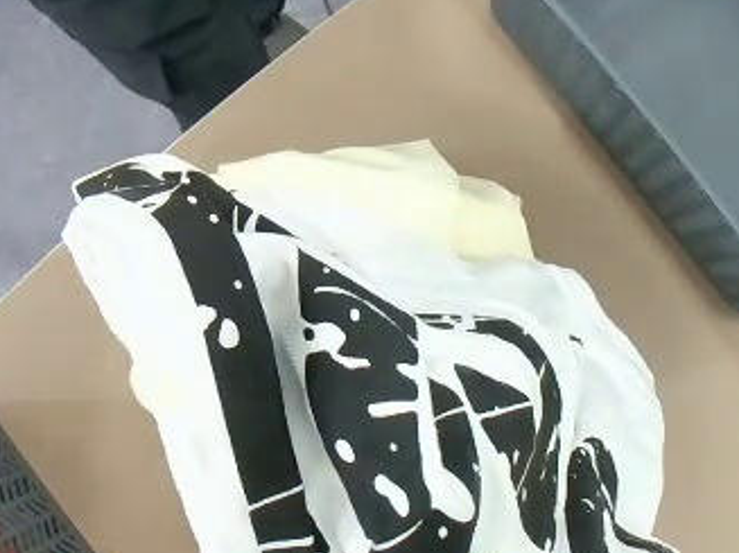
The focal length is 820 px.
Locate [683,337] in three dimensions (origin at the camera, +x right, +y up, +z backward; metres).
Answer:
(0.207, -0.037, -0.512)

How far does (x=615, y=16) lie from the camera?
1.711 ft

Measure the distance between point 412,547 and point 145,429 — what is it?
1.478 feet

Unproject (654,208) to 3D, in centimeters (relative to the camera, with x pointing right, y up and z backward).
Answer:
(18.5, 4.7, -51.2)

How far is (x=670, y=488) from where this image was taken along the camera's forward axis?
1.665 feet

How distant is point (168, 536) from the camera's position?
20.93 inches

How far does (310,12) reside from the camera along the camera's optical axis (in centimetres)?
144.2

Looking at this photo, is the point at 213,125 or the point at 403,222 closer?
the point at 403,222

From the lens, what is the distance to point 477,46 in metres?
0.53

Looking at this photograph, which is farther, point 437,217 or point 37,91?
point 37,91

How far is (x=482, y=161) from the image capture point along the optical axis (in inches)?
20.80

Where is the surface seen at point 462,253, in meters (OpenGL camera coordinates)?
(0.052, 0.013, -0.463)

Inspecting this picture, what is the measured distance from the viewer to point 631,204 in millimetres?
519

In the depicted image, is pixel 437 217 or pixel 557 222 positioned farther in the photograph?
pixel 557 222

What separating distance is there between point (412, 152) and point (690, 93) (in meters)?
0.20

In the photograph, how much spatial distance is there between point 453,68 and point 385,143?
2.67 inches

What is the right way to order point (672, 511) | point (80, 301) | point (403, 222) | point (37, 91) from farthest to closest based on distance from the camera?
1. point (37, 91)
2. point (80, 301)
3. point (672, 511)
4. point (403, 222)

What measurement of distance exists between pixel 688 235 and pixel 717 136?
3.28 inches

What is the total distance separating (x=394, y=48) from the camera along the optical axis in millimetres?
537

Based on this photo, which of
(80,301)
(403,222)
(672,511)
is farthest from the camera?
(80,301)

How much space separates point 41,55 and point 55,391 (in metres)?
1.15

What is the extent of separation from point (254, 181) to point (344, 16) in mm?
156

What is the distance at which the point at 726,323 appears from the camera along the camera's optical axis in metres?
0.51
